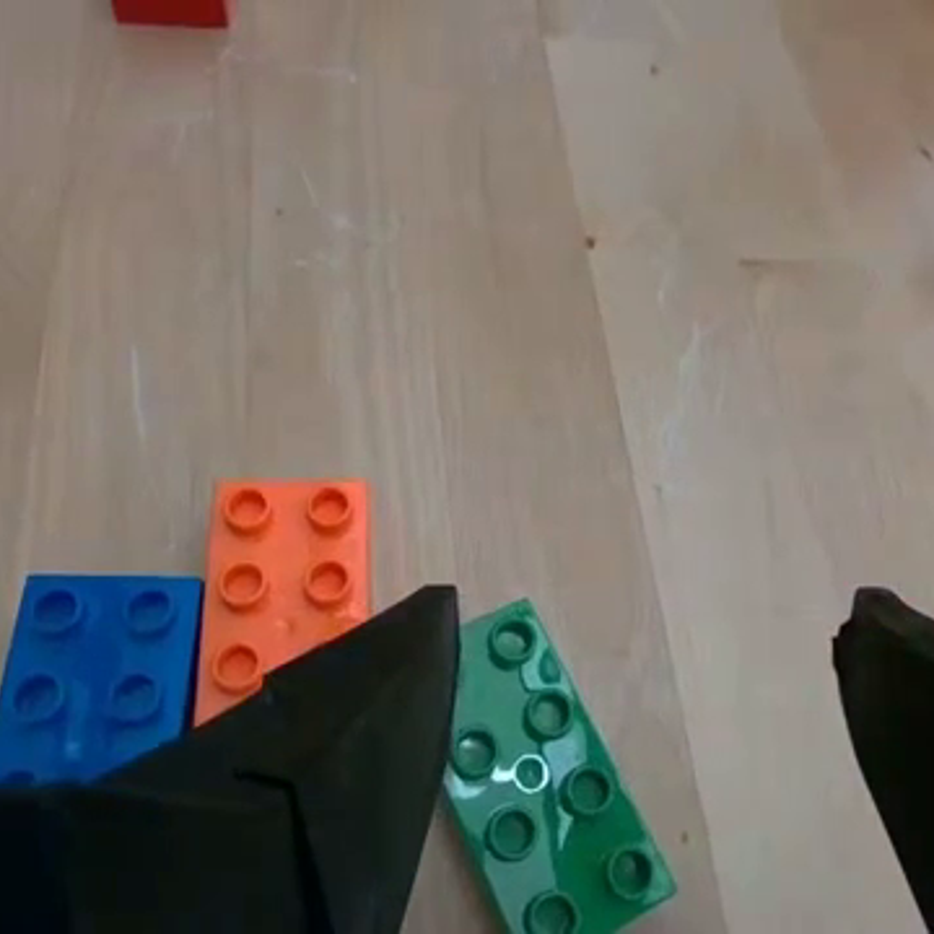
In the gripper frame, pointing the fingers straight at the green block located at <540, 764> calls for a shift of 0.7 in to the left and 2.1 in down.
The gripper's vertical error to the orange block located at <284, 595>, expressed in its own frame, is 1.0 in down.
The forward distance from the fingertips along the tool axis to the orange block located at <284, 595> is 2.0 in.
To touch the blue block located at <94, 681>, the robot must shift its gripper 3.9 in to the left, 1.3 in down and 1.3 in forward.
